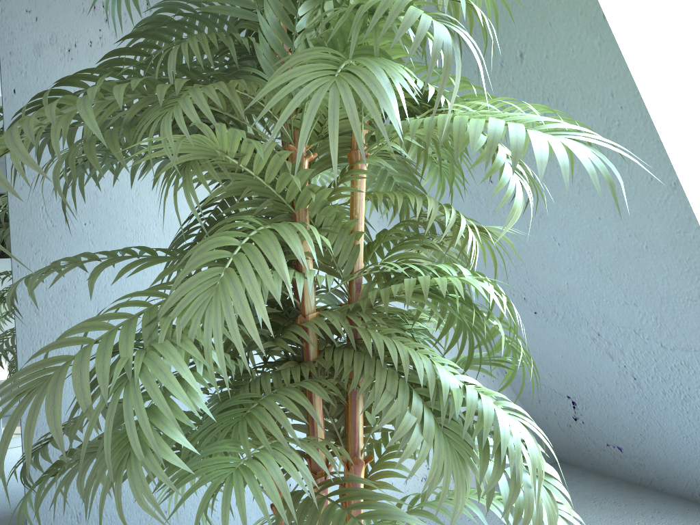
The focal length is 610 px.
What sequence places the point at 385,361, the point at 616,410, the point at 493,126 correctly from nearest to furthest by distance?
the point at 493,126
the point at 385,361
the point at 616,410

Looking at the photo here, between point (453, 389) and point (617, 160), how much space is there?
1036 mm

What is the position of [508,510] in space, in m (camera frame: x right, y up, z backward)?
(0.22, -0.34, -0.84)

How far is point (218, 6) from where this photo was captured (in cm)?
98

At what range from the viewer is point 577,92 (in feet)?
4.97

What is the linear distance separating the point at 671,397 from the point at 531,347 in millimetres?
529

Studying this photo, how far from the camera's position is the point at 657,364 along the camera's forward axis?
1.98 m

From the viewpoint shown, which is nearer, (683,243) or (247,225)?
(247,225)

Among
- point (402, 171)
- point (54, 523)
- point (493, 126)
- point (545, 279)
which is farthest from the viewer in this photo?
point (545, 279)

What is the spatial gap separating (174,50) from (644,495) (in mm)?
2487

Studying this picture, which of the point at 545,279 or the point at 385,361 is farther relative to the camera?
the point at 545,279

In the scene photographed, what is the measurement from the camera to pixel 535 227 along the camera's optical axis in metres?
1.94

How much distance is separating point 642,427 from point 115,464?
2159 millimetres

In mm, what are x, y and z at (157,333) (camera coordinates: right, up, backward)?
(-226, -83, -710)

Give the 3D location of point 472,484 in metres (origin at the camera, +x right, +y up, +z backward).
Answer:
(0.53, -0.95, -2.60)

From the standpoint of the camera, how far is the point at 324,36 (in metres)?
0.77

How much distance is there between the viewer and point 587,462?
272 centimetres

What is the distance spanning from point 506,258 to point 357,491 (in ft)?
4.61

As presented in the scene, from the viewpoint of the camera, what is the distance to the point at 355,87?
59 centimetres

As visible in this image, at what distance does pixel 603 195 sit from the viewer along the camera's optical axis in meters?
1.67

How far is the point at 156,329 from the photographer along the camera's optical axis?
0.71 metres

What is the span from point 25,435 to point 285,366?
0.39m

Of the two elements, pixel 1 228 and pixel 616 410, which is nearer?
pixel 1 228
